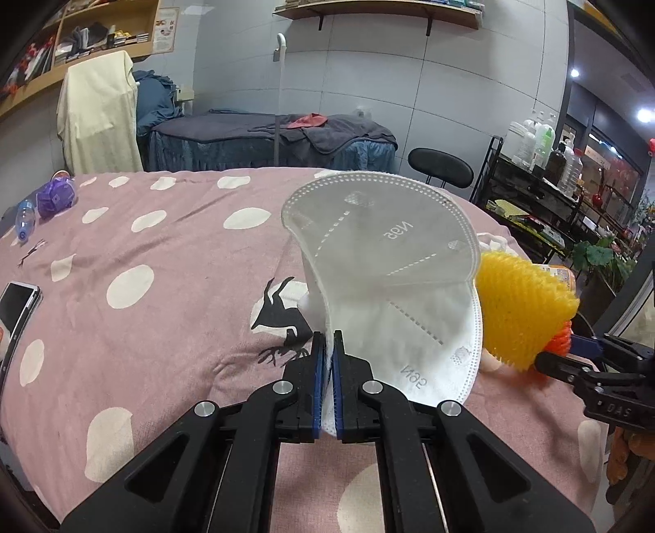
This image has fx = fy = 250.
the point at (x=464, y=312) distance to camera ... 121 mm
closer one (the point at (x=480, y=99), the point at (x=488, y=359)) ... the point at (x=488, y=359)
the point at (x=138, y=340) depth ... 176 mm
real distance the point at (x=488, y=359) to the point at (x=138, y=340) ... 315 mm
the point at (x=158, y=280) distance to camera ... 235 mm
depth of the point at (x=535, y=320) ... 132 mm
